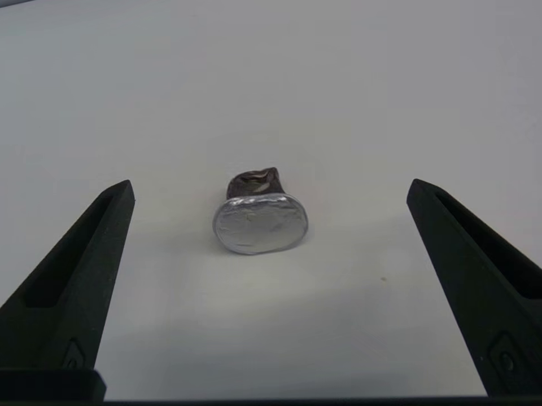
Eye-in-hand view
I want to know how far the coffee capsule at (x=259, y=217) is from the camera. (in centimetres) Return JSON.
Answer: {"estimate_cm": 13.8}
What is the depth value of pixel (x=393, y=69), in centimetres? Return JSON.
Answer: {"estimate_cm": 19.0}
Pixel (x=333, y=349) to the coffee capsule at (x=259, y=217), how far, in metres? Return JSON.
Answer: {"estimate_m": 0.061}
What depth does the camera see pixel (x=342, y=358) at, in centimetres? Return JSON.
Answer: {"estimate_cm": 14.5}
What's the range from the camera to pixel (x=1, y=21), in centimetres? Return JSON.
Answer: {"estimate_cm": 20.8}
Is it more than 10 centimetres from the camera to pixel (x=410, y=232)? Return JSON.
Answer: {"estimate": true}
